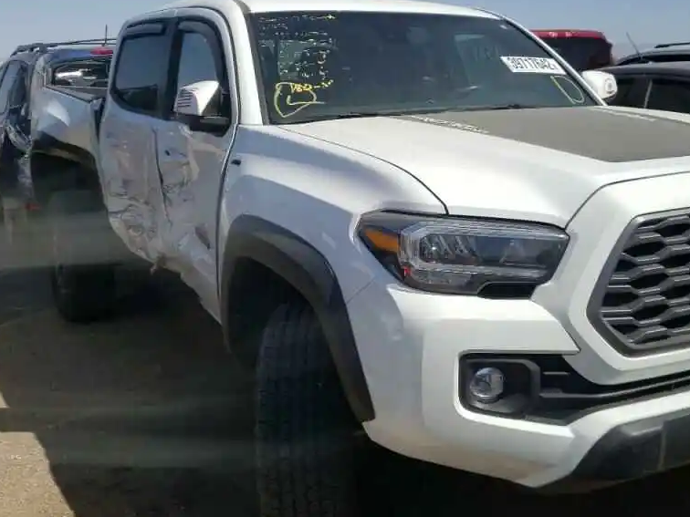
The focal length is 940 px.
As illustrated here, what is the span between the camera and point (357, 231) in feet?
8.74

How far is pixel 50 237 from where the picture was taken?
629 cm

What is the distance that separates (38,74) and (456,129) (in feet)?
19.4

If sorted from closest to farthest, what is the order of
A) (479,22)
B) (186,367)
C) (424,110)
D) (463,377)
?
(463,377) → (424,110) → (479,22) → (186,367)

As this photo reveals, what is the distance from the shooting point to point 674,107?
5438 millimetres

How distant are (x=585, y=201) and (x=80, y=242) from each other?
424 centimetres

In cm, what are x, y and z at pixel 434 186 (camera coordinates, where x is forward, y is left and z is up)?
(260, -25, 20)

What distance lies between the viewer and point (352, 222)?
2.69 m

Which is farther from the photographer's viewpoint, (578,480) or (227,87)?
(227,87)

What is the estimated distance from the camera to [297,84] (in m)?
3.77

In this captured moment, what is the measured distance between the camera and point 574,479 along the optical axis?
2457mm

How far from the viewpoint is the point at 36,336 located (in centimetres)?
608

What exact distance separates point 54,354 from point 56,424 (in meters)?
1.15

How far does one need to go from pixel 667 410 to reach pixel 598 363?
0.26 m

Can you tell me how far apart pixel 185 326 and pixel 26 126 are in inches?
124

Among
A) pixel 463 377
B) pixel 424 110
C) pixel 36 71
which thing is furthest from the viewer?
pixel 36 71

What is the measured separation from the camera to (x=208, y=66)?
4.10 meters

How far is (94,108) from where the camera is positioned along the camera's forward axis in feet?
19.2

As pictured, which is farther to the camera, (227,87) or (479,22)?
(479,22)

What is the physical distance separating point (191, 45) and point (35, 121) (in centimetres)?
352

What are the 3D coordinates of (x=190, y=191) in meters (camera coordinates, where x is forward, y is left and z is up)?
(4.09, 0.66, 0.29)

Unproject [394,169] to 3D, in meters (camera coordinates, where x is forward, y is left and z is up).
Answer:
(2.73, -0.15, 0.26)

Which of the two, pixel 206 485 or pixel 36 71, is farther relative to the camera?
pixel 36 71
